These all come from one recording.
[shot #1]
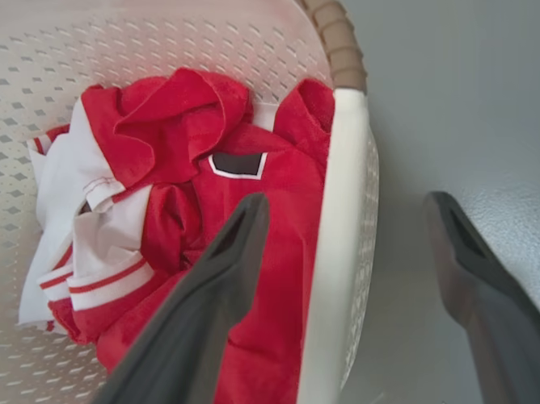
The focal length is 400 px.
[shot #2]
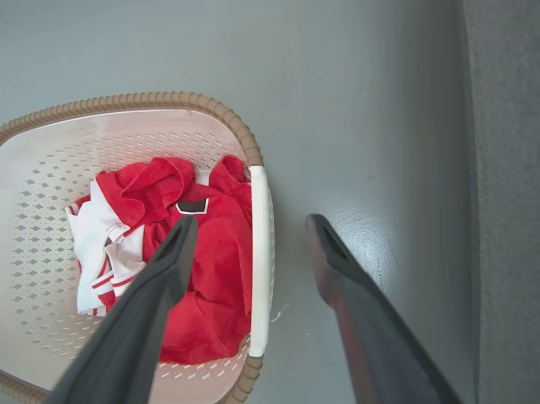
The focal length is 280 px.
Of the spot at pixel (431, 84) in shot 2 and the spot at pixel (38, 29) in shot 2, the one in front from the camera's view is the spot at pixel (431, 84) in shot 2.
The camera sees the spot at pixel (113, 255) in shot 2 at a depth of 10.2 inches.
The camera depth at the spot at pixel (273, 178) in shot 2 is 12.2 inches.
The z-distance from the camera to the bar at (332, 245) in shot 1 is 4.1 inches.
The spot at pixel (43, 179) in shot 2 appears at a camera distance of 10.7 inches.
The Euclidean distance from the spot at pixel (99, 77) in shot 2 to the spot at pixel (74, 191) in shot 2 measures 8.0 inches.
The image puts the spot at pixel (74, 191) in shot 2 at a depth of 12.1 inches.
